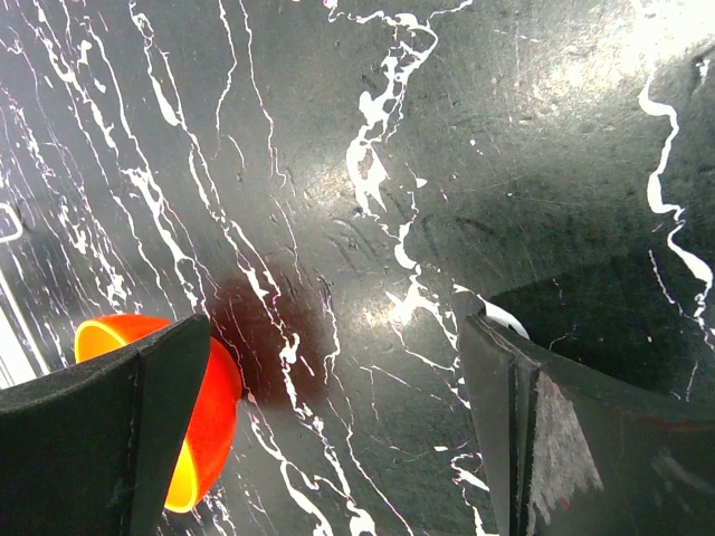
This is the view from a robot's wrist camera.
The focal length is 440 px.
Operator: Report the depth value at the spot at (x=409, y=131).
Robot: Around 0.143 metres
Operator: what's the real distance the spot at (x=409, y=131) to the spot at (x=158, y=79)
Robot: Around 0.144 metres
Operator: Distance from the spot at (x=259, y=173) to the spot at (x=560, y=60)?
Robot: Around 0.125 metres
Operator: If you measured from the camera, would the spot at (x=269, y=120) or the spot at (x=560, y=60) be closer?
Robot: The spot at (x=560, y=60)
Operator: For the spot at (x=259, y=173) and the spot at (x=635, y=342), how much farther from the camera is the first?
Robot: Around 0.070 metres
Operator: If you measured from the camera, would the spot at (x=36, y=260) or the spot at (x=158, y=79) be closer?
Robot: The spot at (x=158, y=79)
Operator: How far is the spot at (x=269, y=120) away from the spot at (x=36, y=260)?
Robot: Around 0.368 metres
